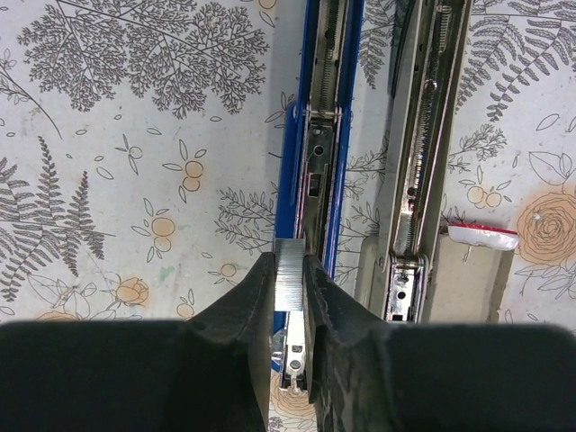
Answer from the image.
Guess how far the dark grey stapler near <430, 135> is from the lens. [centimeters]
15.4
Tell me the distance from the viewpoint to the small flat box near <481, 238>. [centimeters]
18.1
How far into the scene is the surface at <192, 248>, counting from the camera, in centimeters?
19.6
Depth reading at the blue stapler near <326, 108>, in centimeters?
15.2
Depth check: is the surface at <473, 203> in front of the surface at <459, 71> from the camera's point of view? Yes or no?
no
So how far is the blue stapler near <326, 108> from the dark grey stapler near <430, 135>, in centimeters?
4.7
Quick one: depth of the surface at <471, 81>, in centimeters?
17.4
Relative to the surface at <448, 26>, how far back does the surface at <218, 125> sit, in centimeters?
3.9
